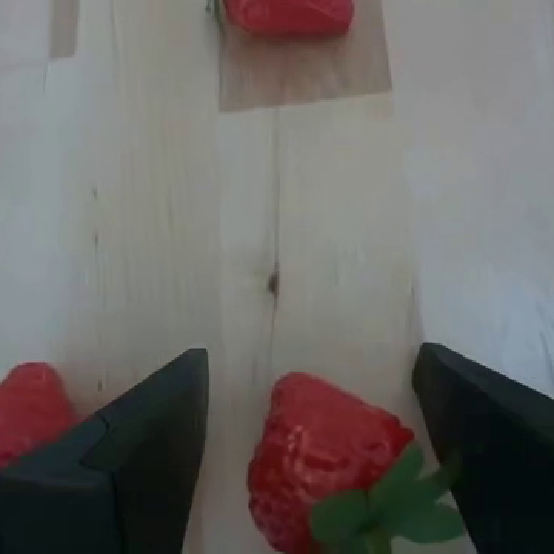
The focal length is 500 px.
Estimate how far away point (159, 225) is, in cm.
13.0
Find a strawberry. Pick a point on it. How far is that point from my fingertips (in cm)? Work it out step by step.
Where the fingertips would meet: pixel (317, 365), depth ~ 10.9 cm
Strawberry: pixel (343, 494), depth ~ 8.5 cm
Ahead = object depth - fingertip depth = 8.5 - 10.9 = -2.4 cm
Right of the fingertips ~ 0.2 cm
Down from the fingertips ~ 1.8 cm
Distance = sqrt(ahead**2 + right**2 + down**2) = sqrt((-2.4)**2 + 0.2**2 + 1.8**2) = 3.0 cm
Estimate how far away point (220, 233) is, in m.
0.127
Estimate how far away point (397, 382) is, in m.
0.111
